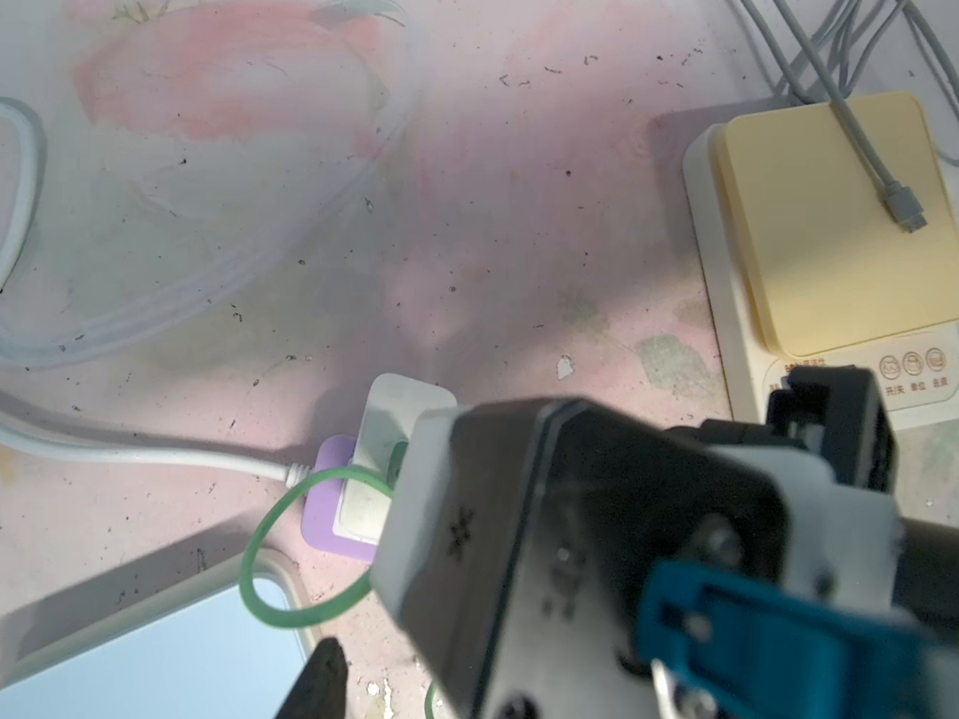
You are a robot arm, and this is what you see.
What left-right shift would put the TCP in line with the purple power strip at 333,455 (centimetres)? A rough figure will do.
Left 4 centimetres.
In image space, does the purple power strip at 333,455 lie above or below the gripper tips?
Above.
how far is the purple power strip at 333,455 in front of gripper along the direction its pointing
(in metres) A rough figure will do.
0.11 metres.
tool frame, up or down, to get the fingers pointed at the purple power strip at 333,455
Down.
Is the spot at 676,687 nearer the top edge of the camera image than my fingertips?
No.
